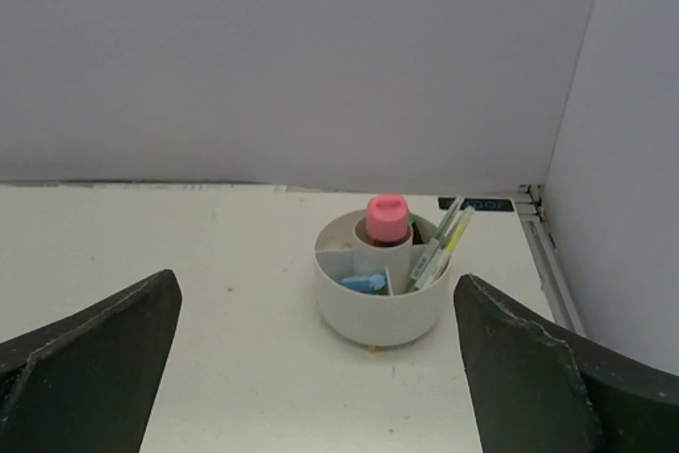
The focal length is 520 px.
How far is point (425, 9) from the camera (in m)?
0.676
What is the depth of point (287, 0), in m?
0.679
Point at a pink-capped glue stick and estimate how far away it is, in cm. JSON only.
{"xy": [387, 217], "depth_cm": 51.4}
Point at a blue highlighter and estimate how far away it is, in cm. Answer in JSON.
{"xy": [370, 283], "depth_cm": 52.8}
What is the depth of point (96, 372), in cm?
10.0
